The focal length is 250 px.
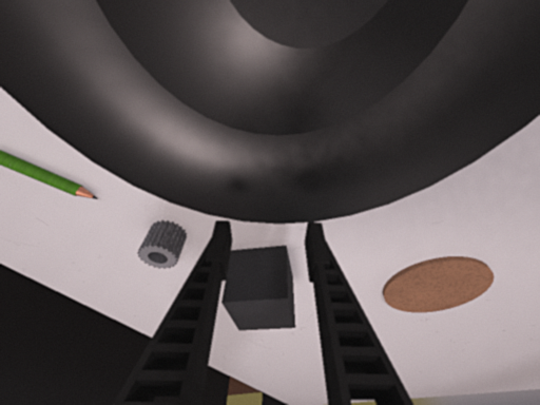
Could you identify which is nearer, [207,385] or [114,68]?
[114,68]

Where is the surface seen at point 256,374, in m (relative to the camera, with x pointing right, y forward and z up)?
(-0.023, 0.420, -0.295)

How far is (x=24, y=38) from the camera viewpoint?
95 mm

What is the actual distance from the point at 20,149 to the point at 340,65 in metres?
0.180

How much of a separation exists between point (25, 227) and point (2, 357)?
0.998ft

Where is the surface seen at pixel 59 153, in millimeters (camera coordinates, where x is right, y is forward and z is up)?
(-122, 142, 28)

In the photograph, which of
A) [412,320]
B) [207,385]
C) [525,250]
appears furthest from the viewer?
[207,385]

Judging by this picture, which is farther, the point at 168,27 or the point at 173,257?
the point at 173,257

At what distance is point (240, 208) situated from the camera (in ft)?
0.480

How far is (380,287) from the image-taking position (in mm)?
227

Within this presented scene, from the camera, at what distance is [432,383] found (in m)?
0.424

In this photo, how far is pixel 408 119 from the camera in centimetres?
11.5

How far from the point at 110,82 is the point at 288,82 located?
7.9cm

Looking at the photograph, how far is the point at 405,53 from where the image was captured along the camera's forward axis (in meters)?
0.102

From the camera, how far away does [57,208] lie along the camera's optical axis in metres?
0.171

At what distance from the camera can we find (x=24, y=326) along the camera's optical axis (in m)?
0.365

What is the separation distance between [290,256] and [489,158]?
0.464ft
